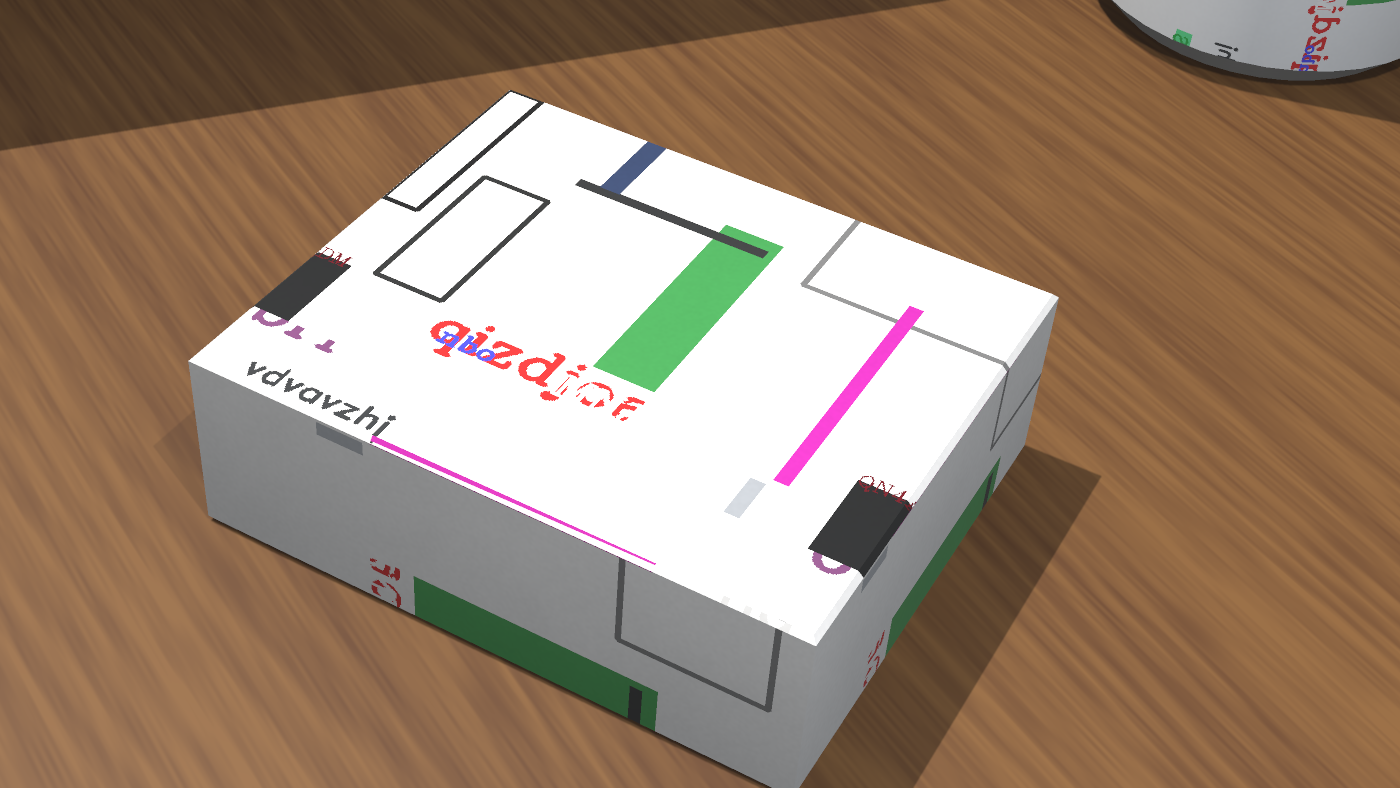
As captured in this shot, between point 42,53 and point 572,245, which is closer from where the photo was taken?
point 572,245

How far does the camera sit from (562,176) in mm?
309

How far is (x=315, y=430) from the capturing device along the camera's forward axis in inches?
10.60

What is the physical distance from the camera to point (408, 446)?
0.866 feet

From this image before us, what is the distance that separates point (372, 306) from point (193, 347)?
0.165 feet

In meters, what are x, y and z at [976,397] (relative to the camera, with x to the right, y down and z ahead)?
(0.037, 0.000, 0.278)

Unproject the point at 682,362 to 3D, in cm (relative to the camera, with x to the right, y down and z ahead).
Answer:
(-0.2, -0.4, 27.9)

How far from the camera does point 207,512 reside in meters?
0.29

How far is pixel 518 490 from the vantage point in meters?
0.26

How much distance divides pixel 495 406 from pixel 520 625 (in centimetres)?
2.9

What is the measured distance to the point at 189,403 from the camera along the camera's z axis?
1.023ft

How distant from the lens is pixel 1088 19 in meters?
0.41

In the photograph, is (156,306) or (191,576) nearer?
(191,576)

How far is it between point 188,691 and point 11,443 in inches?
2.21

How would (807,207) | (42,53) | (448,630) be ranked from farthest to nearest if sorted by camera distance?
(42,53)
(807,207)
(448,630)

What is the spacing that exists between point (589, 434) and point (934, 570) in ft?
0.18

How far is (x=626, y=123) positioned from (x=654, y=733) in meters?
0.14

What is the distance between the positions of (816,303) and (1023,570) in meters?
0.05

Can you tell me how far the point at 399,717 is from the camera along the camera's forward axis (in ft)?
0.89

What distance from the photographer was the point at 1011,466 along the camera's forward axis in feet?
1.03

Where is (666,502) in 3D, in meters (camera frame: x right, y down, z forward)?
(-0.004, 0.014, 0.259)

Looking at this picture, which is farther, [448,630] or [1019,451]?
[1019,451]

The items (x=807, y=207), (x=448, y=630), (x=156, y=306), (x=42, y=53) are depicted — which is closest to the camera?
(x=448, y=630)
